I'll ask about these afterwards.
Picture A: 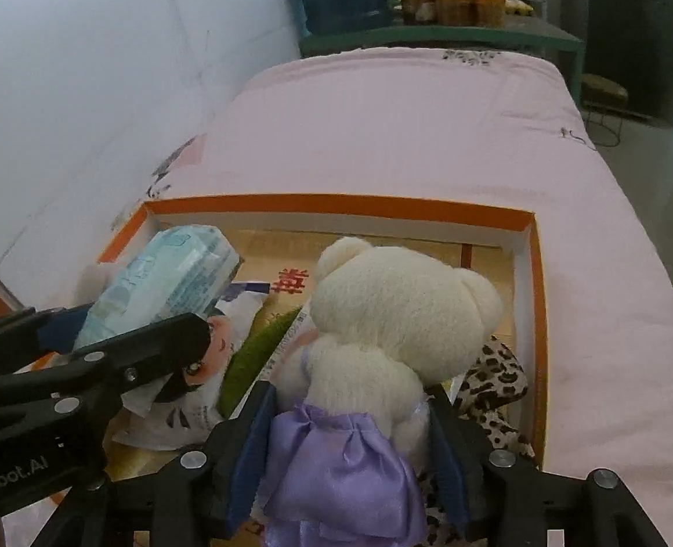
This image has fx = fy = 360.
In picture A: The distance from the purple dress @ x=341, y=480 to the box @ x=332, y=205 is 17 cm.
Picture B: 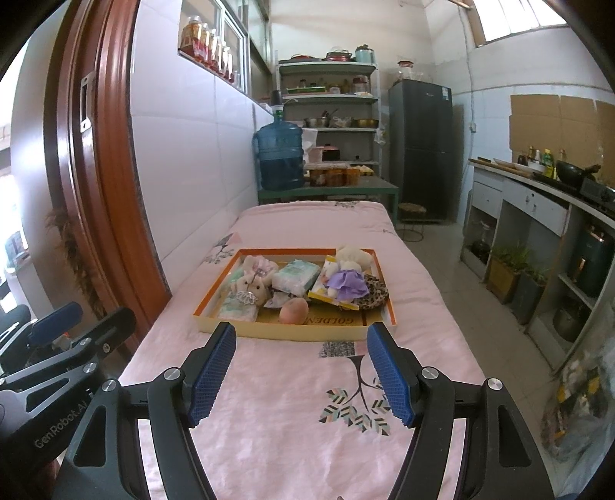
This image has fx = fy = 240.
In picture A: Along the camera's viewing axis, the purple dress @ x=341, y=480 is 8 cm out.
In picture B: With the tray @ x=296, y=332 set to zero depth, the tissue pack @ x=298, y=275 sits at 5 cm.
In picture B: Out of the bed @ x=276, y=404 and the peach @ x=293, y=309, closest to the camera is the bed.
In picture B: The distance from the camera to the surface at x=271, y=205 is 91 cm.
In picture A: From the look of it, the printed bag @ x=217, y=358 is 16 cm from the camera.
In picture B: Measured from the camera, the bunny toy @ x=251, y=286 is 35 cm away.
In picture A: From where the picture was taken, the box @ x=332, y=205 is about 22 cm away.
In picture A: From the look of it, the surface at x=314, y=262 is 23 cm from the camera.
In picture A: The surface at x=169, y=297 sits 12 cm from the camera.
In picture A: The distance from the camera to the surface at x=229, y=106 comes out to 51 cm.
